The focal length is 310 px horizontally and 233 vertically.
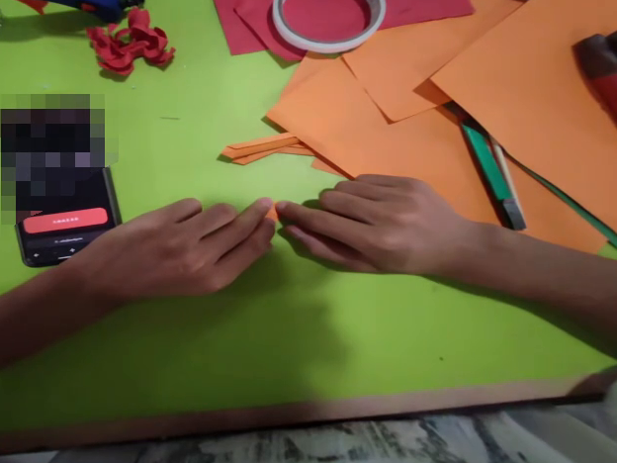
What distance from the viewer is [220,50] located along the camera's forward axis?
0.22 metres

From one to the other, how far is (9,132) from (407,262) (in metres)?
0.32

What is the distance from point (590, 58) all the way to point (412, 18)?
148 millimetres

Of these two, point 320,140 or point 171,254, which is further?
point 320,140

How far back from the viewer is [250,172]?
0.808 ft

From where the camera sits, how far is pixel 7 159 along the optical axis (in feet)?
0.64

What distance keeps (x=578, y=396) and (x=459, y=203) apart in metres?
0.23

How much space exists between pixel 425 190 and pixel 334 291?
4.94 inches

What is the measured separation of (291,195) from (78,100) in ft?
0.65

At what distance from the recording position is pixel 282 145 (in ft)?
0.79

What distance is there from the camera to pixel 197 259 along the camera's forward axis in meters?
0.18

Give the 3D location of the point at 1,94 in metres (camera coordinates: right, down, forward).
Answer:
(-0.239, -0.139, 0.183)

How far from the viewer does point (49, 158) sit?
0.657ft

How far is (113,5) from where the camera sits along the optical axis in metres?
0.18

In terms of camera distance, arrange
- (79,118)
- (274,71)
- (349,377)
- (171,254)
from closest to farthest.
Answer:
(171,254) → (79,118) → (274,71) → (349,377)

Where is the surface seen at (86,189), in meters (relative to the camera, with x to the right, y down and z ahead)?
(-0.172, -0.042, 0.210)

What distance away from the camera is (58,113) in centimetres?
19.4

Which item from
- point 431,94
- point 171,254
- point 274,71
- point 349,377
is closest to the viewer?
point 171,254

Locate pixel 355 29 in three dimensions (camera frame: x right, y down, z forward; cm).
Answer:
(4.1, -22.5, 24.3)

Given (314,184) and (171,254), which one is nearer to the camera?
(171,254)

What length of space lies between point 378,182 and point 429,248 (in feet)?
0.21

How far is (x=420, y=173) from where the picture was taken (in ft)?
0.90

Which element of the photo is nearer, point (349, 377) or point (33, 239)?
point (33, 239)
